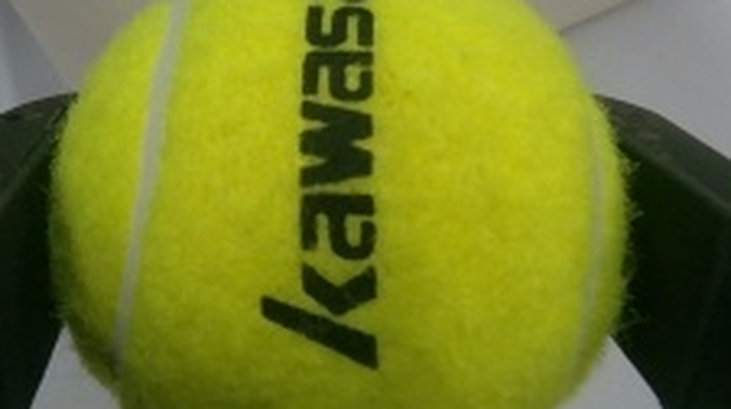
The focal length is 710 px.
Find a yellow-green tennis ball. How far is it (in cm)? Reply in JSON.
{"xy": [339, 209], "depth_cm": 6.5}
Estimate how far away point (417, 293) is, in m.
0.064
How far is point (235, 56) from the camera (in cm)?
7.1
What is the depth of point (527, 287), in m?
0.066
